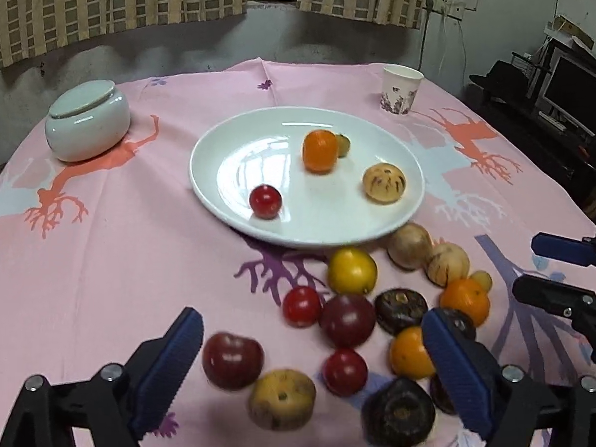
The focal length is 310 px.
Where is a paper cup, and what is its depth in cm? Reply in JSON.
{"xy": [401, 81], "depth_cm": 44.0}
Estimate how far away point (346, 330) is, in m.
0.194
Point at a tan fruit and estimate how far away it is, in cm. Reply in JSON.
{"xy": [448, 263], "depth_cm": 24.3}
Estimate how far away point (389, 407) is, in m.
0.163
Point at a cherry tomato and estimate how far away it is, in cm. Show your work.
Pixel: (265, 199)
Endpoints: (258, 186), (274, 217)
Apparent span = √((274 − 258)² + (217 − 186)²) = 35 px
True span ≈ 3.2 cm
Distance = focal length × true span / apparent span = 310 × 3.2 / 35 = 28.3 cm
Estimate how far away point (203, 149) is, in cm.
32.1
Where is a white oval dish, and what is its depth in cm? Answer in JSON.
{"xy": [254, 149], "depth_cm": 36.7}
